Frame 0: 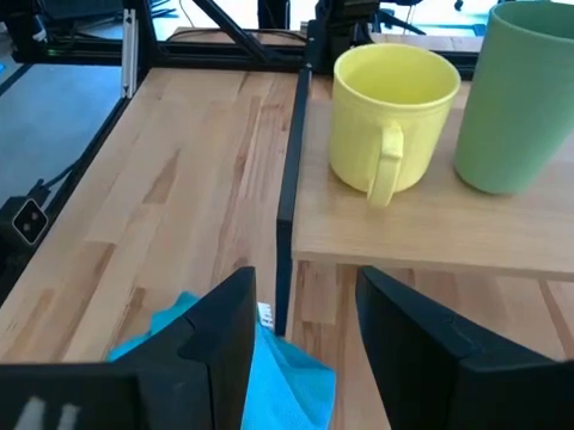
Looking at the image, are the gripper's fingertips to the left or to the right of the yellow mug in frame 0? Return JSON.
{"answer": "left"}

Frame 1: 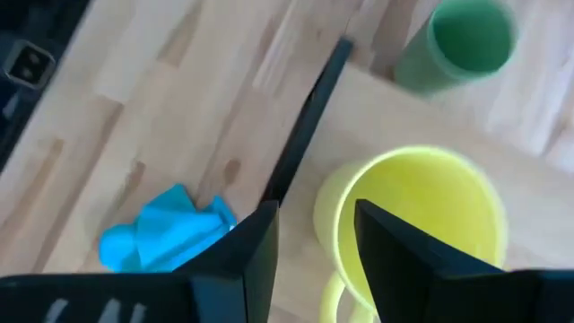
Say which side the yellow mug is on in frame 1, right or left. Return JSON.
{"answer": "right"}

